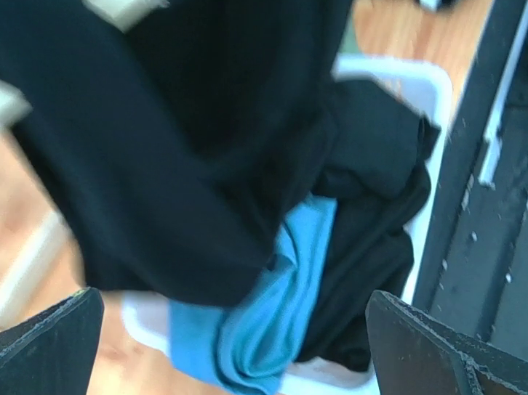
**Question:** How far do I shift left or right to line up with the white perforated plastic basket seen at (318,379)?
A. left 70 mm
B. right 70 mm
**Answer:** B. right 70 mm

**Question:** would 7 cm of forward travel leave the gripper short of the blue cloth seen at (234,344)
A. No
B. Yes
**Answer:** B. Yes

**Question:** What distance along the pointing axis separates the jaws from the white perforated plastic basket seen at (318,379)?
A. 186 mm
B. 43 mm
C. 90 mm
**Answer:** C. 90 mm

